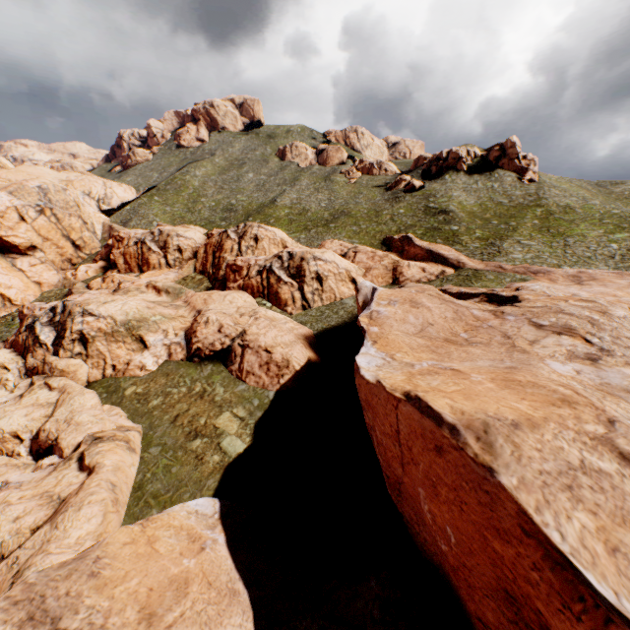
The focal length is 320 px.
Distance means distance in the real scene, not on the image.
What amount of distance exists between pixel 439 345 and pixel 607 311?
38.4ft

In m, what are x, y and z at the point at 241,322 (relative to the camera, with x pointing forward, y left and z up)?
(32.62, 7.60, -0.76)

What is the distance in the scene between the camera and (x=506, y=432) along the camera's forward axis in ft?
33.4

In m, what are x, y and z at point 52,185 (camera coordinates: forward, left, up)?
(60.56, 50.44, 24.89)

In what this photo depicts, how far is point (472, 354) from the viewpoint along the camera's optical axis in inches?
730

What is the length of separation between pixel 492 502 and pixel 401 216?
6072 cm

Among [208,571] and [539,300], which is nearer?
[208,571]

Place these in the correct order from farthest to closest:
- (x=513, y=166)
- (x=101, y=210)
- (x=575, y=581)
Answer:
(x=101, y=210) → (x=513, y=166) → (x=575, y=581)

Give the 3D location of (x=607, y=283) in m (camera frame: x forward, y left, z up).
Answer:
(31.81, -29.58, 3.13)

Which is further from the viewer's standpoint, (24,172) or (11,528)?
(24,172)

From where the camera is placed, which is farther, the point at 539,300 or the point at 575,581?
the point at 539,300

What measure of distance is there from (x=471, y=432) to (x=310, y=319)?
27.5m

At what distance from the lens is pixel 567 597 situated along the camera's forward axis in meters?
7.29

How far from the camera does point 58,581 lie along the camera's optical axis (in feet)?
37.8

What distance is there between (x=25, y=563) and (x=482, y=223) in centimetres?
6239

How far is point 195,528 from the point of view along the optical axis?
1627cm

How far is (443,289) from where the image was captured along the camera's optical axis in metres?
36.3

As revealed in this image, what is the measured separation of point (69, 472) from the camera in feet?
63.3

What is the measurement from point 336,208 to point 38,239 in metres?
58.1

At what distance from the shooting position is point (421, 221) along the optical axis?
2306 inches

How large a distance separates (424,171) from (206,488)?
80.7 meters

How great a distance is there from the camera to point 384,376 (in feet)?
50.5

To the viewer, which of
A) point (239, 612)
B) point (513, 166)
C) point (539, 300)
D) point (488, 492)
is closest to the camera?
point (488, 492)
